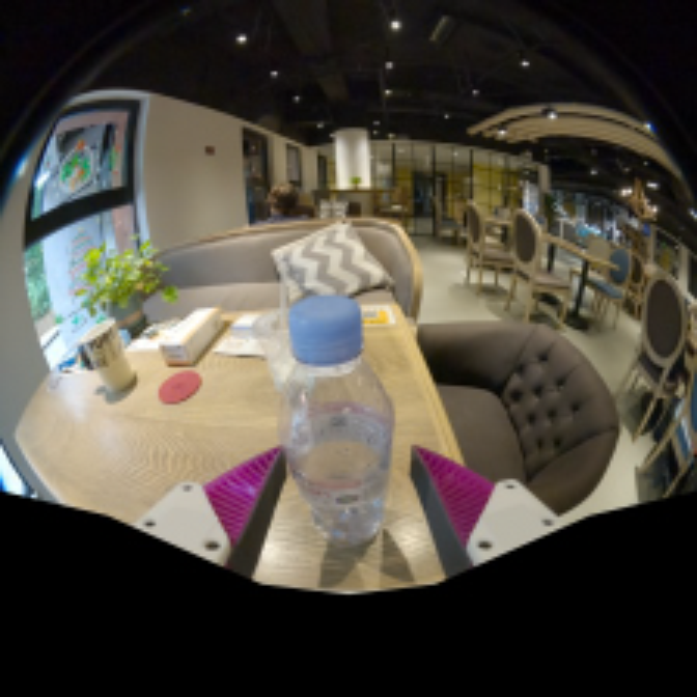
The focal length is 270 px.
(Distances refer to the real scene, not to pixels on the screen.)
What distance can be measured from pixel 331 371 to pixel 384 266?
130.1 centimetres

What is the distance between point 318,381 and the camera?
0.381 feet

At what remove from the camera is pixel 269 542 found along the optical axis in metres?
0.202

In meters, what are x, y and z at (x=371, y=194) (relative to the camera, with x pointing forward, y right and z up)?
(4.416, 0.395, 2.795)

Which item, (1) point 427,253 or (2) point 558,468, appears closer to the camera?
(2) point 558,468

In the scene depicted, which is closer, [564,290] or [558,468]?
[558,468]

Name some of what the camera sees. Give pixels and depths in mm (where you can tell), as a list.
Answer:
- wooden table (126, 452)
- clear plastic water bottle (337, 430)
- patterned cushion (337, 259): 1237 mm
- blue cap (328, 328): 100 mm
- tufted armchair (536, 390): 572 mm
- grey sofa (266, 262): 1496 mm

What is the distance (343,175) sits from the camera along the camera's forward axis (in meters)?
4.348

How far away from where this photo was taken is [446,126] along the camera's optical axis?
3924 mm

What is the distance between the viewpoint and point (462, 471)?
0.111 m

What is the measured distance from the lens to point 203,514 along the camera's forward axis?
2.82 inches

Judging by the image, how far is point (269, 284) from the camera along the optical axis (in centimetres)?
147.4

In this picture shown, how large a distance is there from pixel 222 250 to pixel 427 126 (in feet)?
17.397

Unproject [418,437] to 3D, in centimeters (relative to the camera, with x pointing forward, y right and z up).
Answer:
(31.7, 8.5, -11.2)

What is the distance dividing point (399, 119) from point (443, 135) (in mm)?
1099

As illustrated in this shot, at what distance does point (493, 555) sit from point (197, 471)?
12.96 inches

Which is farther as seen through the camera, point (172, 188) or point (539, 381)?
point (172, 188)

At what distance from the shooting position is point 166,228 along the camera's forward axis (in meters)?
1.711
